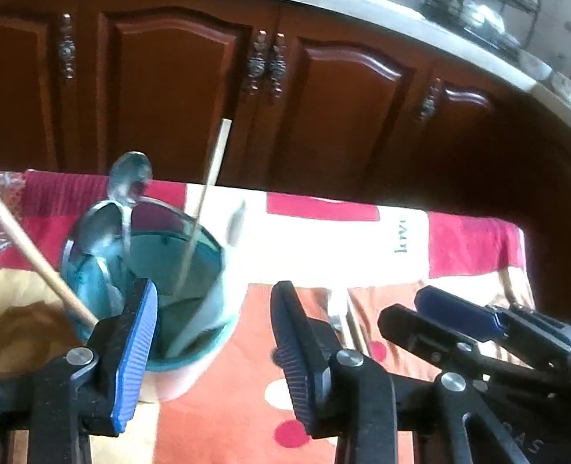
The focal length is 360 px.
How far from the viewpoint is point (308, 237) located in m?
0.43

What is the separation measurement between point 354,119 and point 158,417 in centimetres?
74.4

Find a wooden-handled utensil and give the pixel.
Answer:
(25, 238)

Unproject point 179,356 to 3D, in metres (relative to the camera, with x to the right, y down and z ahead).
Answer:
(-0.068, 0.085, 0.224)

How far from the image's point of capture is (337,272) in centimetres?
43.7

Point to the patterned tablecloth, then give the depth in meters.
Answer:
(217, 453), 0.257 meters

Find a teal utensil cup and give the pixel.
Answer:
(203,285)

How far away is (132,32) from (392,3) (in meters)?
0.61

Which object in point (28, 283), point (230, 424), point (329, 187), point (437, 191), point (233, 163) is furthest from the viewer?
point (437, 191)

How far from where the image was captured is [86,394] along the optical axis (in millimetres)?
66

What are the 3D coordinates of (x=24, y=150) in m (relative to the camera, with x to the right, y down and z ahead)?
(-0.625, -0.195, 0.684)

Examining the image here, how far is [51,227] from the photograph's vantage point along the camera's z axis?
341mm

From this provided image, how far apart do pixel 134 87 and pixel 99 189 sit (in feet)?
1.31

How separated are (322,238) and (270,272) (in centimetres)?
7.9

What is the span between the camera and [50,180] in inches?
13.60

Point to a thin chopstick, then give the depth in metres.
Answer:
(211, 175), 0.241 metres

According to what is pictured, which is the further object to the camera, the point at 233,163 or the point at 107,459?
the point at 233,163

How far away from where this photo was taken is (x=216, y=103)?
0.72m

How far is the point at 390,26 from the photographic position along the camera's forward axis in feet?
2.10

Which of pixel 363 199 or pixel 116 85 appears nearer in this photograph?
pixel 116 85

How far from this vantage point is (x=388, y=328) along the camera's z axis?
16.7 centimetres
